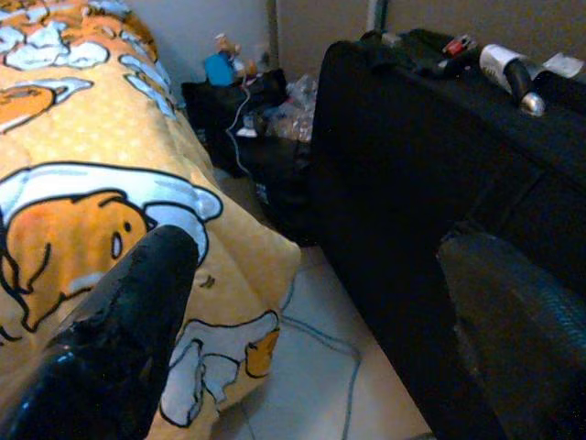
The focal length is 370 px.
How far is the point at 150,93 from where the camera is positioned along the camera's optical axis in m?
0.564

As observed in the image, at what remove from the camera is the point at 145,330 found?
6.5cm

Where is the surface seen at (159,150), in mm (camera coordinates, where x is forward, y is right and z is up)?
(440, -158, 77)

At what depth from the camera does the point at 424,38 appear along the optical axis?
0.685 metres

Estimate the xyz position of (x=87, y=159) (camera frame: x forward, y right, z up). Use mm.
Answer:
(400, -223, 61)

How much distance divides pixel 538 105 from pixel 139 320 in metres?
0.534

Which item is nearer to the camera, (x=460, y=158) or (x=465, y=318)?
(x=465, y=318)

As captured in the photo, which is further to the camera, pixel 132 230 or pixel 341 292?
pixel 341 292

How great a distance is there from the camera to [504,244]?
8.4cm

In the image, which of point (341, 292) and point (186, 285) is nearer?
point (186, 285)

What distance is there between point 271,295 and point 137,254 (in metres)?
0.532

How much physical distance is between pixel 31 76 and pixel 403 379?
2.770ft

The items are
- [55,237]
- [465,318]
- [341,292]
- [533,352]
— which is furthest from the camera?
[341,292]

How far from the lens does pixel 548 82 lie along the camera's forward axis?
502 millimetres

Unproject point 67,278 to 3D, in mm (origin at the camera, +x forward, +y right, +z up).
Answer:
(376, -230, -63)

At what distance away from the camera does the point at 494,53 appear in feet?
1.603

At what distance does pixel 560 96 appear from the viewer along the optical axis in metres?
0.486

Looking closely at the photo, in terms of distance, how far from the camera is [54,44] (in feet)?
2.267

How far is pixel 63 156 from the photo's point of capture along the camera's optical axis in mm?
402

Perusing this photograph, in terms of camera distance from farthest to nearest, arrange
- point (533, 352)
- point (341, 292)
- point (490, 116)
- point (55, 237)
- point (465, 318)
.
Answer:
point (341, 292)
point (490, 116)
point (55, 237)
point (465, 318)
point (533, 352)

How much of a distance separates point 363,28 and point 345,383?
2.979 ft

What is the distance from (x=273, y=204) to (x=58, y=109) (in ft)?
2.202

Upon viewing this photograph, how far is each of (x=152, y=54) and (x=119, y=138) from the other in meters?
0.570
